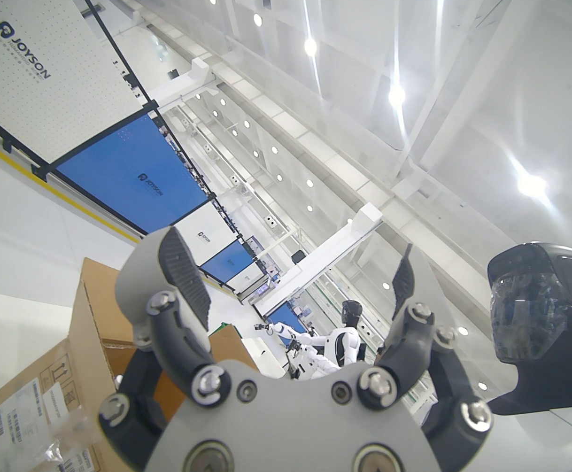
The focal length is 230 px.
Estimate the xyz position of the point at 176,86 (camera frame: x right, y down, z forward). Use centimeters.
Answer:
(-337.0, -456.5, 669.7)

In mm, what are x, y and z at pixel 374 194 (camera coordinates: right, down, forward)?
(2190, -1015, 5437)

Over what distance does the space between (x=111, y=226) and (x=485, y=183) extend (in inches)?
224.89

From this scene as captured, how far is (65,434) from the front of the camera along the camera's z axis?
9.22 inches

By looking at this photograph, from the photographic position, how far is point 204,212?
319.9cm

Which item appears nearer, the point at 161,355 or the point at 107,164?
the point at 161,355

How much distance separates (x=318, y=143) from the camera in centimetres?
611.3

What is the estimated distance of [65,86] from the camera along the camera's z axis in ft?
4.980

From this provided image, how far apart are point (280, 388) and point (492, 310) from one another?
21.76 inches

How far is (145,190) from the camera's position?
8.099 ft

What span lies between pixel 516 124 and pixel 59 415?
4.938m

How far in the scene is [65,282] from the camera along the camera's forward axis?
139.5 cm

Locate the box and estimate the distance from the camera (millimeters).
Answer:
[100, 315], 350 millimeters

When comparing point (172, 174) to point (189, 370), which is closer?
point (189, 370)

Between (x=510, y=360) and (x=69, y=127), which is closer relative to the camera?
(x=510, y=360)

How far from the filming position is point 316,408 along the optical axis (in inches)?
2.25

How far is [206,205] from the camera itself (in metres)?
3.123

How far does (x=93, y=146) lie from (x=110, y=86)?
0.542 metres
